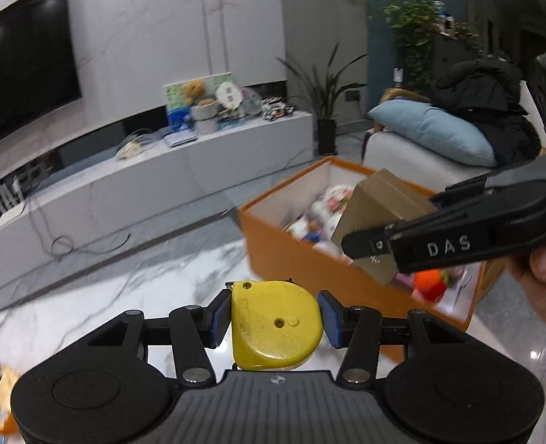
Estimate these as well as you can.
The orange-red ball near (x=428, y=284) lies at a distance from the marble table near (x=160, y=279) of about 417 mm.
A string stretched from the surface at (x=141, y=52) to the orange storage box near (x=295, y=250) would measure 1410 mm.
Measured point to point, the surface at (x=476, y=142) and the yellow tape measure near (x=273, y=326) are 751 mm apart.
